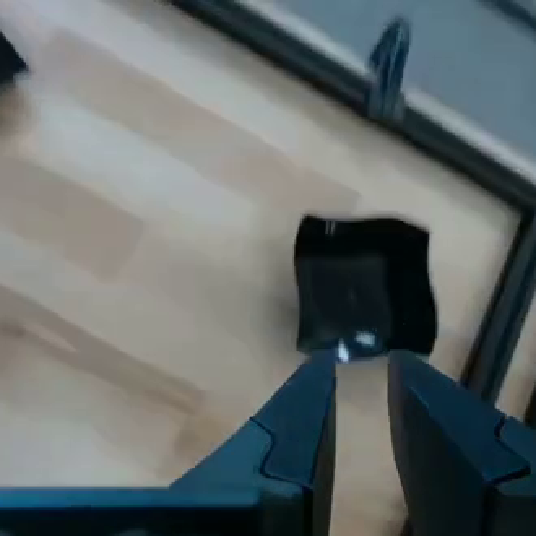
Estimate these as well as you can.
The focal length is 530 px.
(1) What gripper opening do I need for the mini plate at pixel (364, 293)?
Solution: approximately 3.3 in
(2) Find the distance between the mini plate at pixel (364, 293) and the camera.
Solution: approximately 12.6 in
